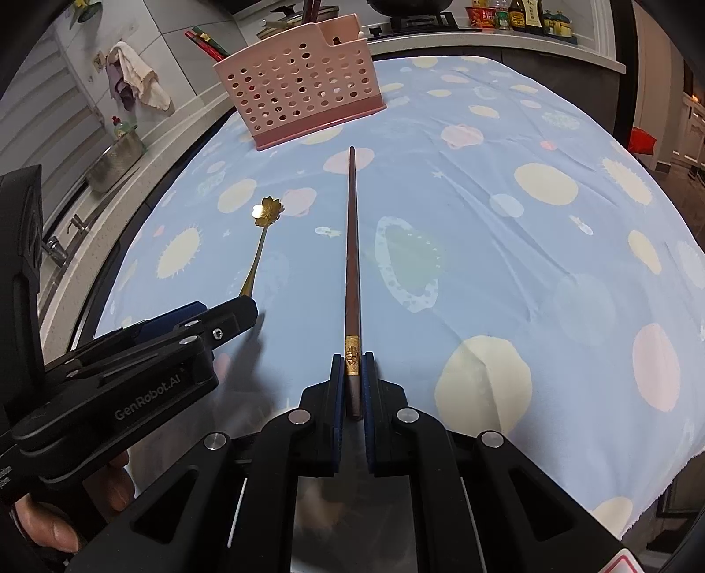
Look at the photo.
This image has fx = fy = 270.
Input: The chopstick at pixel 351,247: less than 10 centimetres from camera?
Output: no
Input: Depth estimate for the pink caddy at pixel 300,79, please.
Output: About 24.8 centimetres.
Input: Estimate the distance between the camera and point 539,170.
Output: About 16.3 centimetres from the camera.
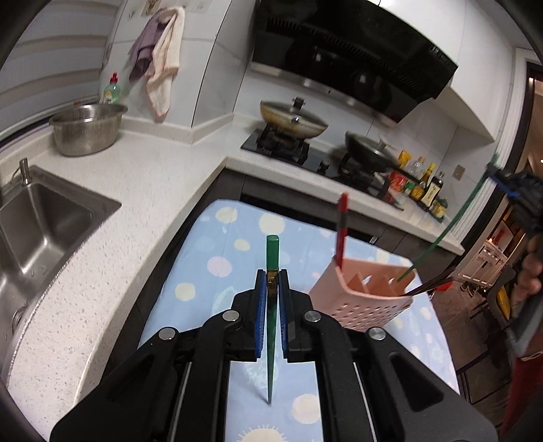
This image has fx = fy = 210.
Input: Point 341,261: less than 10 centimetres from camera?
Output: no
Input: Depth estimate for point 262,66, please.
Output: About 88.4 centimetres.
Input: Estimate the distance between the camera and the pink perforated caddy at pixel 359,299.
Output: About 22.3 centimetres from the camera.
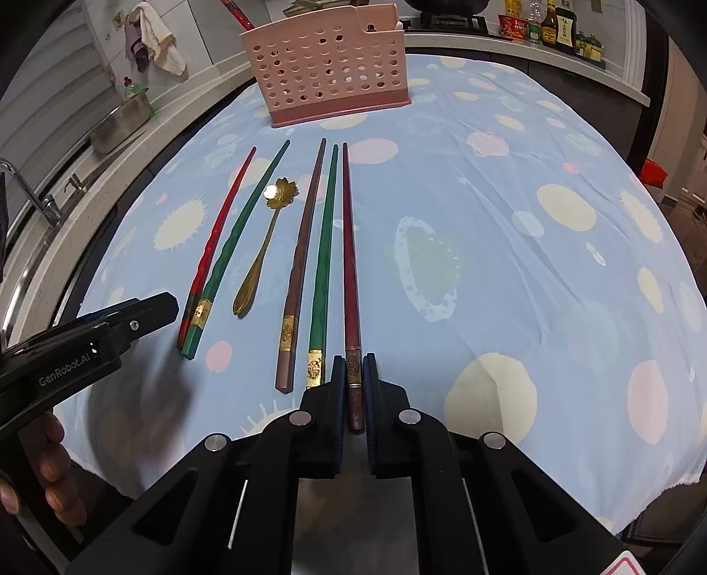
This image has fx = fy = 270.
Input: The dark red chopstick at pixel 348,266: less than 20 centimetres from camera?
Output: yes
Input: Depth estimate for point 558,243, please.
Output: About 14.0 centimetres.
Input: Estimate the distance between the camera and the holder at pixel 327,62.
Output: About 22.7 centimetres from the camera.
